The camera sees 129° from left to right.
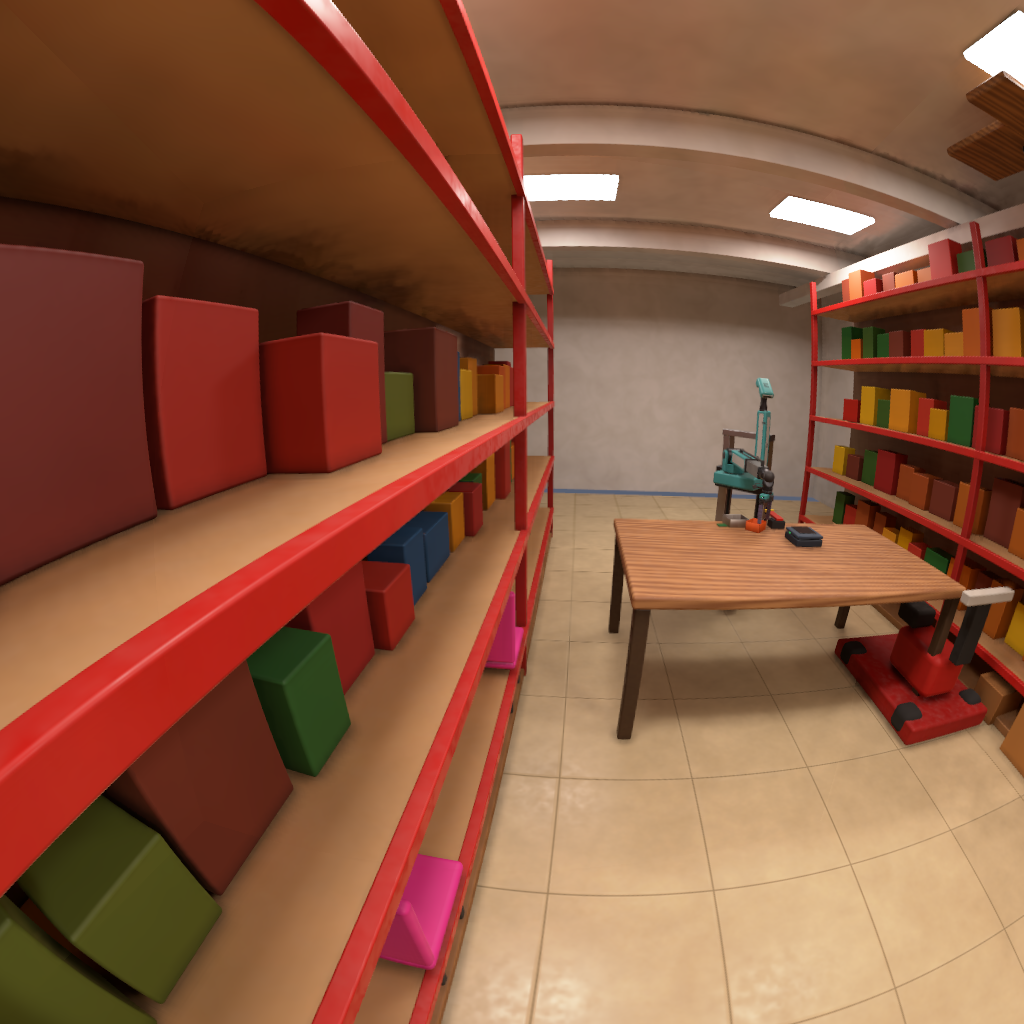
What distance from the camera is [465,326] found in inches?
111.53

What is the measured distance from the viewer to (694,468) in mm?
6930

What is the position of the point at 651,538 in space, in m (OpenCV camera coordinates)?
(0.776, 0.147, 2.457)

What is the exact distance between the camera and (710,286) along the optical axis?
20.046 feet

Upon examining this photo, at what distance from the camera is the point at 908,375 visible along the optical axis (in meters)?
3.028

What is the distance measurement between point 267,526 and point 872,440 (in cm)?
532.7

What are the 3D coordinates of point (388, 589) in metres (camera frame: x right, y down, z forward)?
(-0.336, 0.211, 1.200)

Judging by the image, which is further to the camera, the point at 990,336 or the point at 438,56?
the point at 990,336

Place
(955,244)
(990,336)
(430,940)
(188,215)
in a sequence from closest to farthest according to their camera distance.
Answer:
(188,215) < (430,940) < (990,336) < (955,244)

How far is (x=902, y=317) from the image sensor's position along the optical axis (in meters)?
2.965

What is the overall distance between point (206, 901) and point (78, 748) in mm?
566

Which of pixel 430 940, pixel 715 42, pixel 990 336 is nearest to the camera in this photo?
pixel 430 940

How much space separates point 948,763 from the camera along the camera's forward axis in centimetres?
129.7

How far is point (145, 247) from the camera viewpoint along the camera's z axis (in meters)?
0.625

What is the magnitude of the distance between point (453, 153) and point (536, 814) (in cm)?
267.7

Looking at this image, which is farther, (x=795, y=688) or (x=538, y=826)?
(x=795, y=688)

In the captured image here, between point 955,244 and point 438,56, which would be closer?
point 438,56

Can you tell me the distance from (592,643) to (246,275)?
2.728 m

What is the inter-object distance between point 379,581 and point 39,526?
953 millimetres

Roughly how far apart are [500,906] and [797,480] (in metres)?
7.622

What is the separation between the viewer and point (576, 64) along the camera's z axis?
64.91 inches

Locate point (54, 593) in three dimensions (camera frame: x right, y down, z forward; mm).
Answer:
(-420, 75, 263)

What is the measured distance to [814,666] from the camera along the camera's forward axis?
2.365 metres
